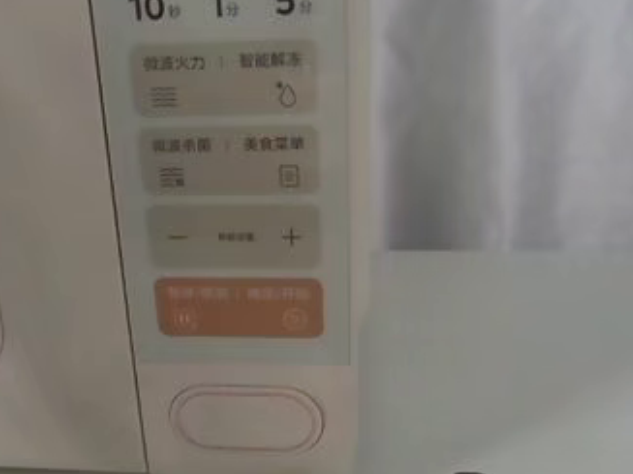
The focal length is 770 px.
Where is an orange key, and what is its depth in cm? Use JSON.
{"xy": [237, 310], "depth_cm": 26.7}
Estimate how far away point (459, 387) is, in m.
0.372
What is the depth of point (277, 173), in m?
0.247
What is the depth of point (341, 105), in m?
0.237
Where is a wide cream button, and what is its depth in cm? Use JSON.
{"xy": [248, 420], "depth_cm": 28.5}
